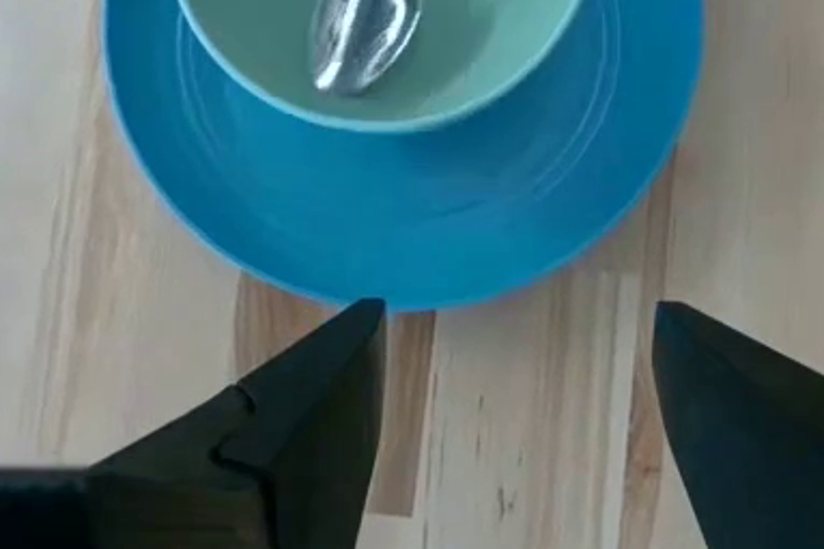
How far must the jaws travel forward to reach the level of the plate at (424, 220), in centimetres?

18.5

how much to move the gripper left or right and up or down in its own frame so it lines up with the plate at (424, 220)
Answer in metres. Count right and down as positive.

-0.030, 0.049

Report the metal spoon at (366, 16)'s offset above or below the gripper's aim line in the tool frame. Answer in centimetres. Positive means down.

-3.5

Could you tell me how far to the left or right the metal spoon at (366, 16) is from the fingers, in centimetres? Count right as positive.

-5.2

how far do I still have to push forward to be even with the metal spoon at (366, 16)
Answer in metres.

0.193

